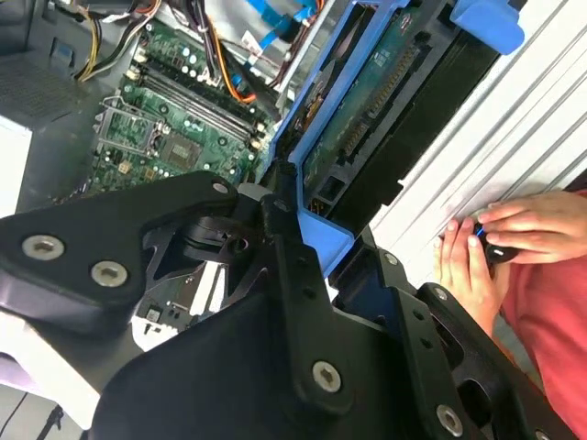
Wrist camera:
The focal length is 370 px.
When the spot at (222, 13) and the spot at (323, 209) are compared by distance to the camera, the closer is the spot at (323, 209).
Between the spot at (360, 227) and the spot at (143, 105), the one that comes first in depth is the spot at (360, 227).
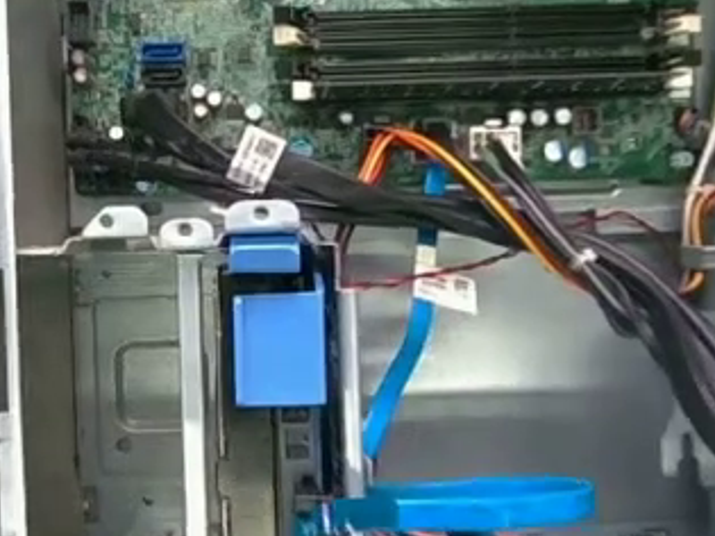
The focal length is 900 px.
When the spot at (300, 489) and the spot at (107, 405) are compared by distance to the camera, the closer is the spot at (300, 489).
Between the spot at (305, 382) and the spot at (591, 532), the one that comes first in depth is the spot at (305, 382).
